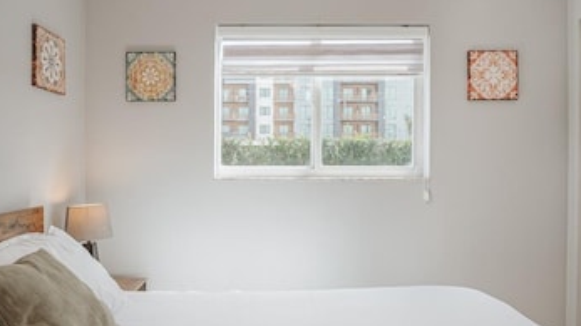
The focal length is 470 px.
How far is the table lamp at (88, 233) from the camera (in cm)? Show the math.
Edge pixels: (96, 202), (96, 259)
True span ~ 30.9 cm
Span in the image = 259 - 202 = 57 px
Depth = focal length * true span / span in the image = 470 * 30.9 / 57 = 254.8 cm
